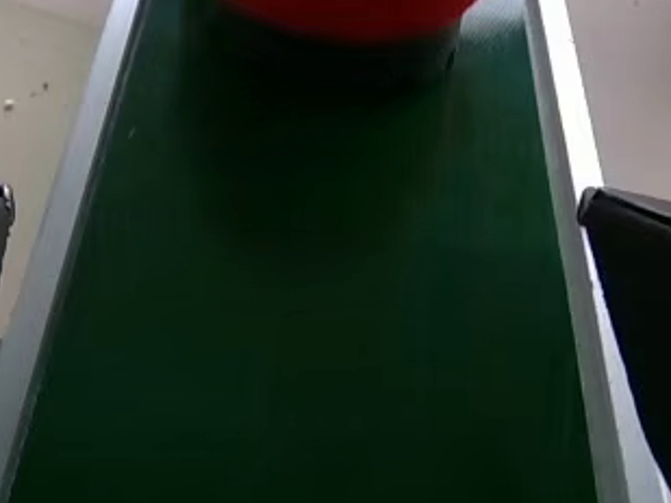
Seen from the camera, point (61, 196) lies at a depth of 0.133 metres.
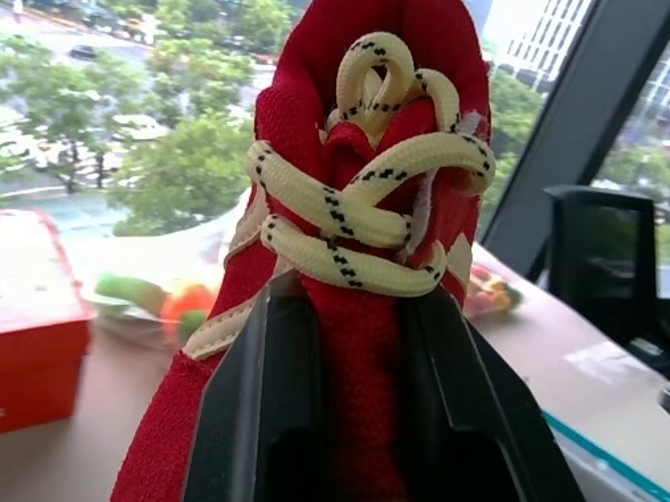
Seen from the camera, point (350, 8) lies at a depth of 0.101 metres.
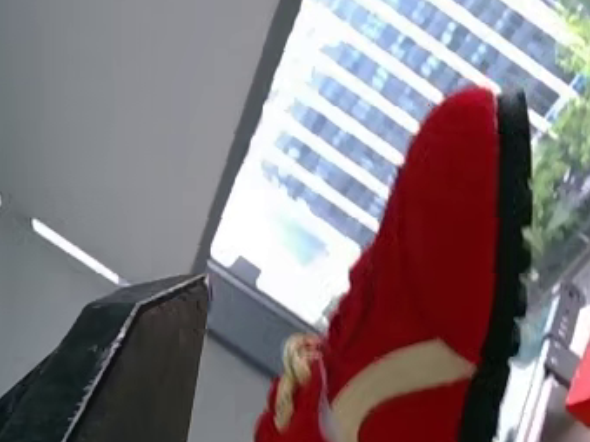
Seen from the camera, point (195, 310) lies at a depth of 0.100 metres.
